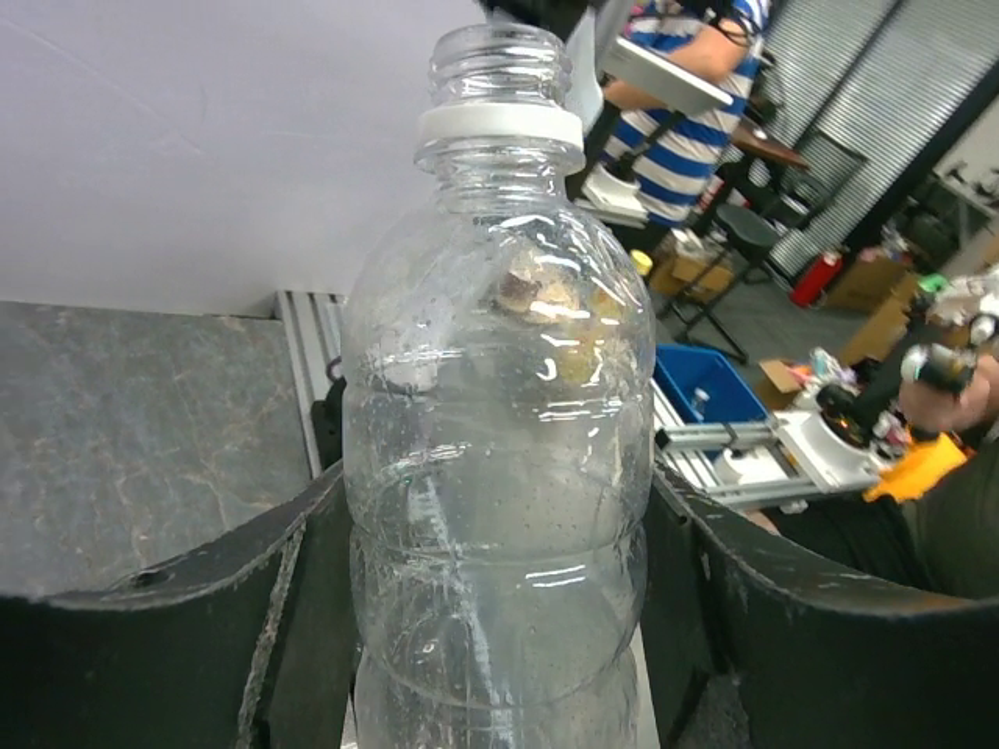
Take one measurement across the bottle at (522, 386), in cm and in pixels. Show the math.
Physical span ≈ 5.1 cm
Edges: (348, 386), (650, 386)
Span in the image = 650 − 348 = 302 px
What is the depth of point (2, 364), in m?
0.591
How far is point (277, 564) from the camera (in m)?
0.078
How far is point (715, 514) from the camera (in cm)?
9.7
